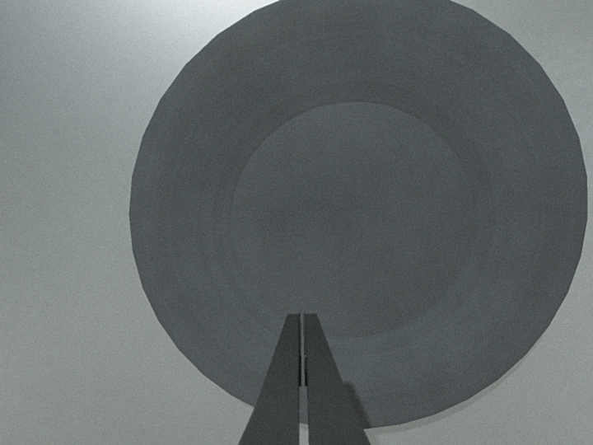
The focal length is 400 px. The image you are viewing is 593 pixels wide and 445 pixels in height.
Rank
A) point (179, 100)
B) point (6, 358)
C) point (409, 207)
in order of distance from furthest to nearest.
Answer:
1. point (6, 358)
2. point (409, 207)
3. point (179, 100)

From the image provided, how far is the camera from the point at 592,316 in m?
0.215

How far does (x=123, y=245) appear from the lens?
213mm

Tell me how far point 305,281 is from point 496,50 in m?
0.138

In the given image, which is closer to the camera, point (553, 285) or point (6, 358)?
point (553, 285)

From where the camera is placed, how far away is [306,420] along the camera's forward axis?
0.701 ft

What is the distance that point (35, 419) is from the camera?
0.239 meters

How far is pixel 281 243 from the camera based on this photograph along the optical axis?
206 mm

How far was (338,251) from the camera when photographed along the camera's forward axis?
0.206 m

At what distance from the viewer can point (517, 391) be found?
22.7 centimetres

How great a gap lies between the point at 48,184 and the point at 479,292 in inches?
8.99

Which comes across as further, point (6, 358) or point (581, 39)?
point (6, 358)

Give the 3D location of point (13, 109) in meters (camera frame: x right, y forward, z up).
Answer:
(-0.140, 0.198, 0.056)

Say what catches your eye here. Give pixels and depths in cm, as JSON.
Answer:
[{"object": "plate", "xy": [361, 201], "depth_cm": 20.0}]

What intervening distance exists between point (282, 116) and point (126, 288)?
0.125m

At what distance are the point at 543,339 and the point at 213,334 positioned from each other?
0.178m

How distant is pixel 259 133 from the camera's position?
0.631ft

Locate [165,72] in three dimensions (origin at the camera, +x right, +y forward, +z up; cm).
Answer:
(-6.3, 19.2, 7.2)
